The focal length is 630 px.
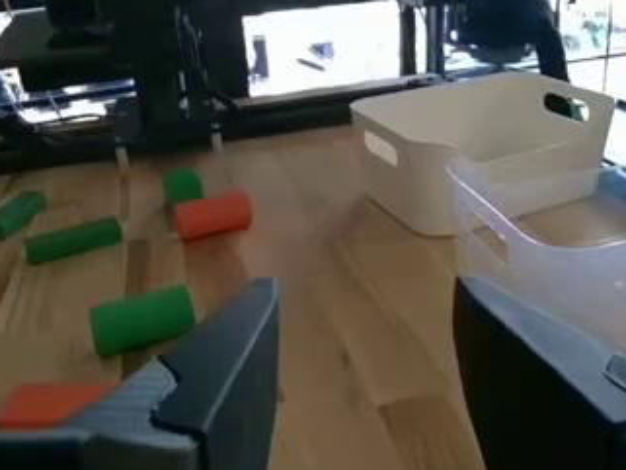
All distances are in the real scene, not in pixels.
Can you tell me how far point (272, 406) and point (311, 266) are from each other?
0.383 metres

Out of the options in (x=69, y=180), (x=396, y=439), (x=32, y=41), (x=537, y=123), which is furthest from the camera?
(x=32, y=41)

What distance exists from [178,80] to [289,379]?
1.511ft

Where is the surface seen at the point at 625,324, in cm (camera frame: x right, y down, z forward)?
(16.7, 4.8, 34.0)

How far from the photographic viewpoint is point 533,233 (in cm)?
50.1

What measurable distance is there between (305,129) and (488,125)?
231 millimetres

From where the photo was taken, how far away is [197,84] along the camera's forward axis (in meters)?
0.744

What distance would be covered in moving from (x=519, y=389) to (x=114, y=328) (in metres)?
0.340

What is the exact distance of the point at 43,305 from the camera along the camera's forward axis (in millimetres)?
452

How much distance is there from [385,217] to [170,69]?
1.045 feet

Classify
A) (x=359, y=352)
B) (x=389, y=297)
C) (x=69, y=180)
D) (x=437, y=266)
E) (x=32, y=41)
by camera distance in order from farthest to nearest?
(x=32, y=41) > (x=69, y=180) > (x=437, y=266) > (x=389, y=297) > (x=359, y=352)

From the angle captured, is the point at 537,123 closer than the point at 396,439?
No

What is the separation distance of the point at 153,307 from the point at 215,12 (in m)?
0.302

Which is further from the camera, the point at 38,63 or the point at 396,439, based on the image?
the point at 38,63

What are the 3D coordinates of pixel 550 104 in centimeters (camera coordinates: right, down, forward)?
(22.8, -12.6, 59.8)

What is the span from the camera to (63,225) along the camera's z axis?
0.567m

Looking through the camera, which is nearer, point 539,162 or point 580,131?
point 539,162

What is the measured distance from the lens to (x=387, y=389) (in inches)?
13.90

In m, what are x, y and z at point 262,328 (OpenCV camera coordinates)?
(-0.007, 0.012, 0.085)

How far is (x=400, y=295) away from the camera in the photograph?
43.5 cm

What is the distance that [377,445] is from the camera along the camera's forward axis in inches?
12.53

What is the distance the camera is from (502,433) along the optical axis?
87 mm

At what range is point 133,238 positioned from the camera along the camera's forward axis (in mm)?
535
